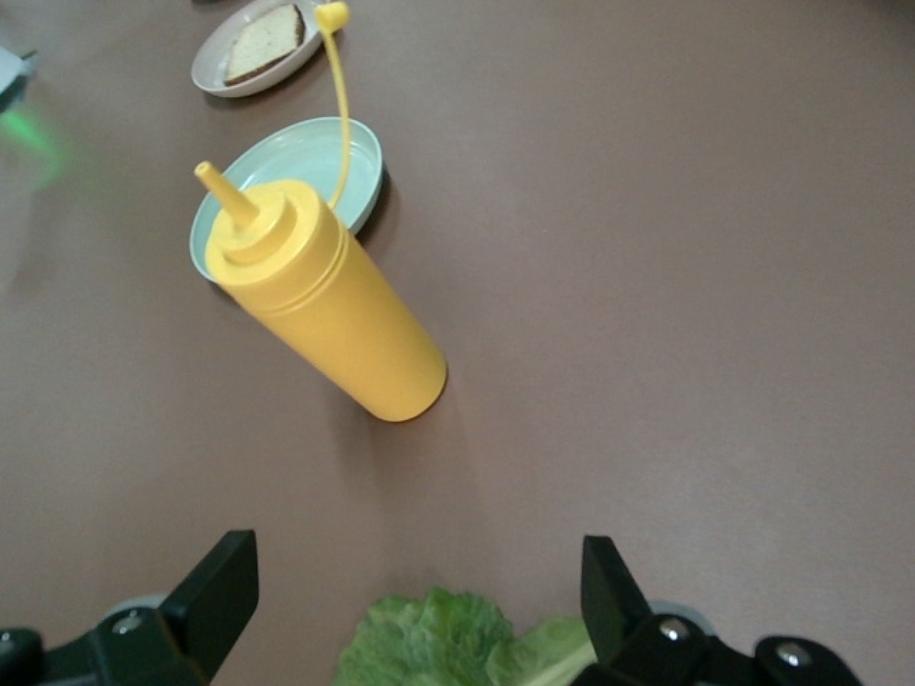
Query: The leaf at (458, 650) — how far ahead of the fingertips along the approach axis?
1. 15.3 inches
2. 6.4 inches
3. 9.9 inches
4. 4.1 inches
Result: 4. 4.1 inches
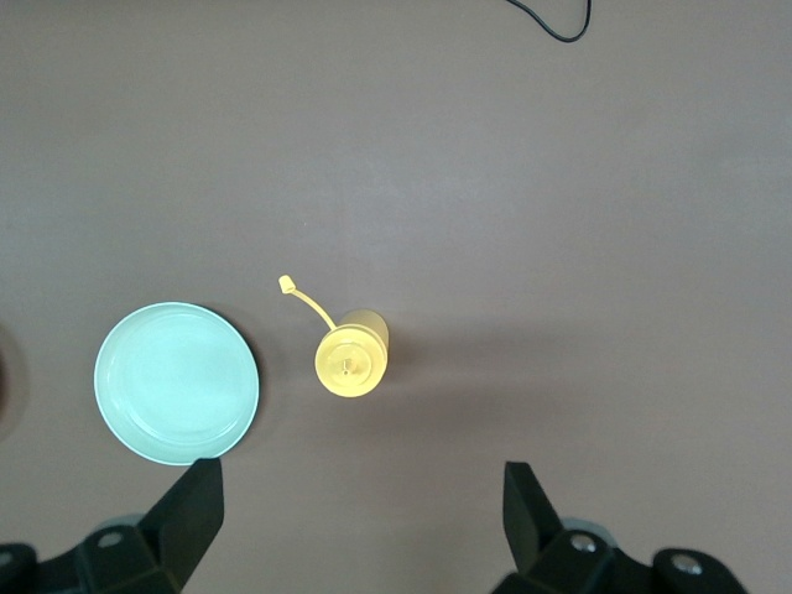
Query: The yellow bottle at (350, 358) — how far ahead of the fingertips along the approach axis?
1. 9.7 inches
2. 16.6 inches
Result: 1. 9.7 inches
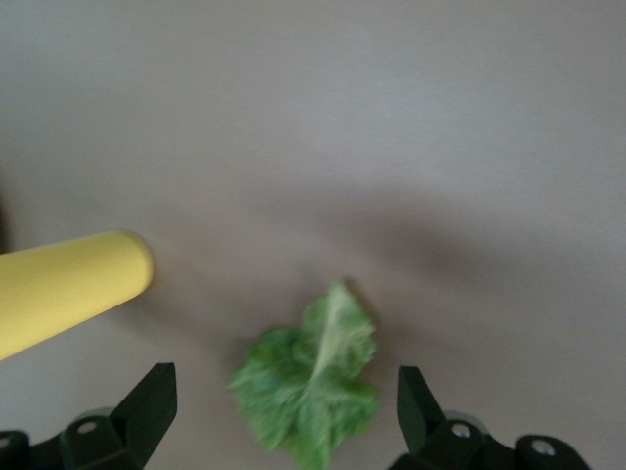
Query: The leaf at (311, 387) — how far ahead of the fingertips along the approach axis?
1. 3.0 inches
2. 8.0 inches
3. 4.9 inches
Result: 3. 4.9 inches
